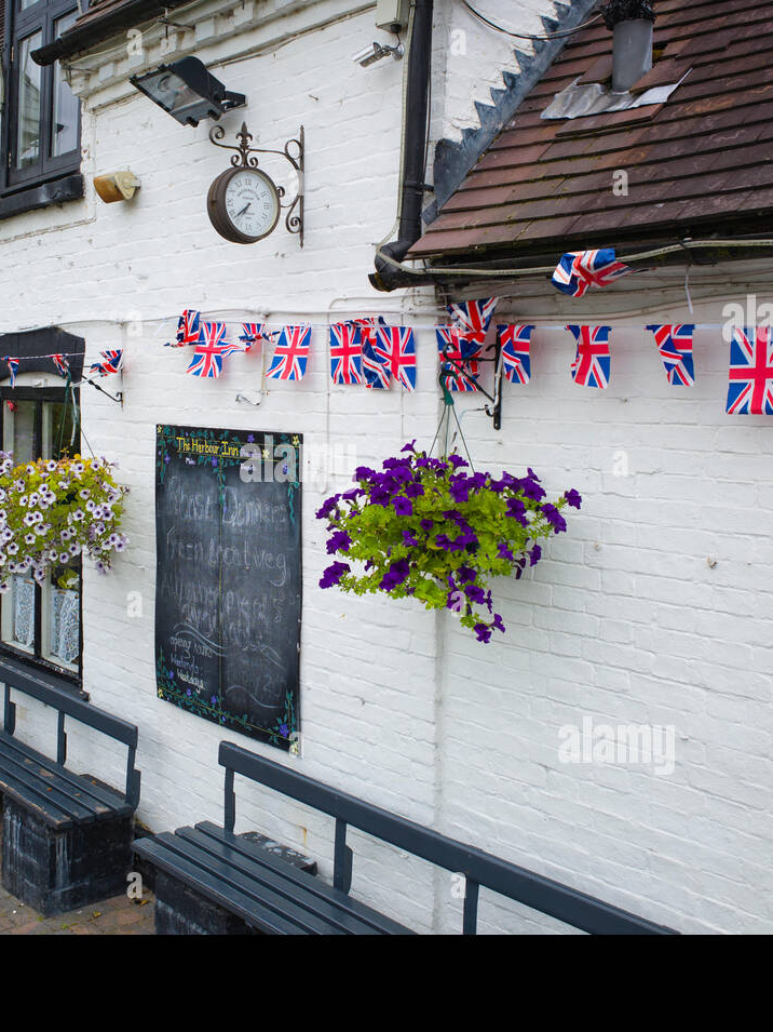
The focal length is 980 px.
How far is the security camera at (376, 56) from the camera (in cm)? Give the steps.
Opposite edges: (354, 59), (403, 46)
Real size ~ 22.5 cm
Apparent size = sqrt((403 - 354)**2 + (59 - 46)**2) = 51 px
Distance = focal length * real size / apparent size = 980 * 22.5 / 51 = 432.4 cm
